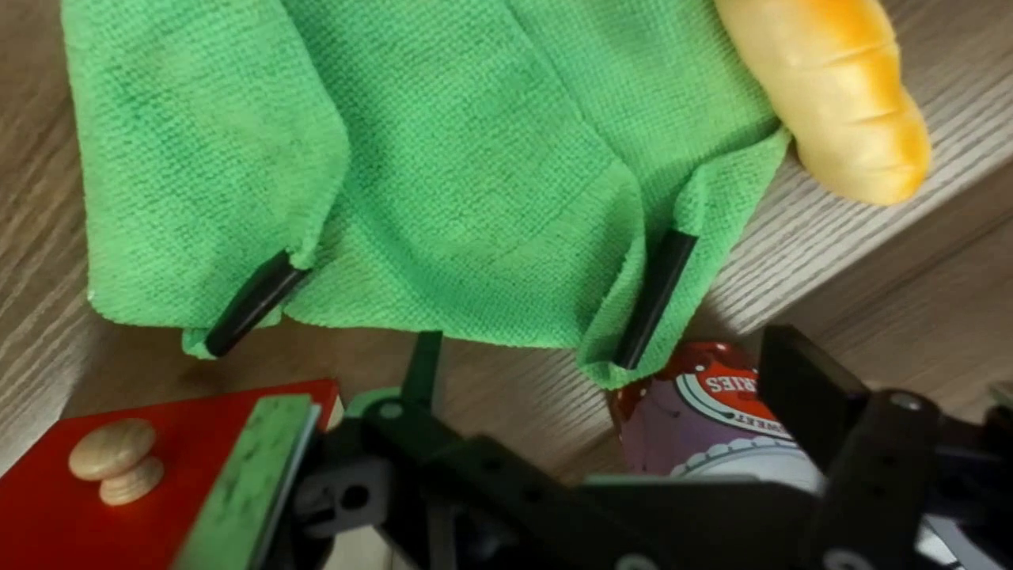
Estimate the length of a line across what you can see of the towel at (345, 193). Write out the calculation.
Actual size ≈ 20.5 cm
Edge pixels: (85, 193), (761, 193)
Size in pixels = 761 - 85 = 676 px
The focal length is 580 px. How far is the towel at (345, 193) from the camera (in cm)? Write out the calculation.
Distance = focal length · actual size / size in pixels = 580 · 20.5 / 676 = 17.6 cm
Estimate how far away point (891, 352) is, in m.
0.23
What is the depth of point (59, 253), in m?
0.20
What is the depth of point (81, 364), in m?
0.22
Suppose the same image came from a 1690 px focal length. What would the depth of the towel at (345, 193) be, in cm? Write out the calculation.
Distance = focal length · actual size / size in pixels = 1690 · 20.5 / 676 = 51.2 cm
